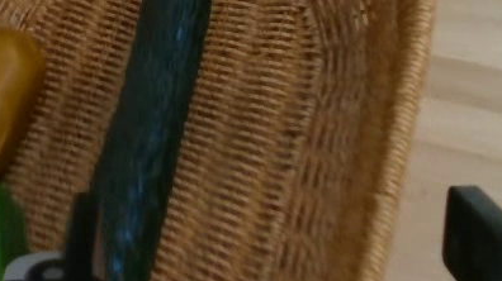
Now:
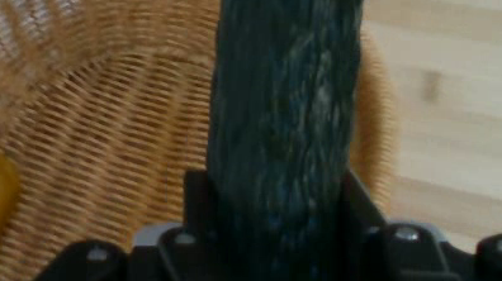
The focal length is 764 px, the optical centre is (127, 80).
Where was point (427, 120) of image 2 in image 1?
[475, 0]
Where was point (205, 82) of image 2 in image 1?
out of view
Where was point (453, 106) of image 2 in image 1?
out of view
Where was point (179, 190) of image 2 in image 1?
[208, 74]
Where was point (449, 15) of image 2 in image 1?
out of view
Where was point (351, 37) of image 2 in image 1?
moved
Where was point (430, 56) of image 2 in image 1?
out of view
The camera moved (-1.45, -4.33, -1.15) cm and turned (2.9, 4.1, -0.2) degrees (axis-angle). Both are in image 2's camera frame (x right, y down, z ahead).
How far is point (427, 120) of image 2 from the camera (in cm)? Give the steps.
Match in image 1: (475, 0)
Lens distortion: small
With the camera's turn undone = (475, 0) rotated by (-2.9, -4.1, 0.2) degrees = (410, 42)
Parallax in y = 42 - 120 = -78 px
Pixels from centre = 42 - 80 = -38 px
Depth = (focal length * move down - pixels from centre * move ahead) / parallax = (764 * (-4.33) - (-38) * (-1.15)) / (-78) = (-3308.12 - 43.7) / (-78) = -3351.82 / (-78) = 43.0 cm
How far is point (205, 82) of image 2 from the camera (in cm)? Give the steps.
Match in image 1: out of view, so can't triangulate
Depth: about 45.6 cm
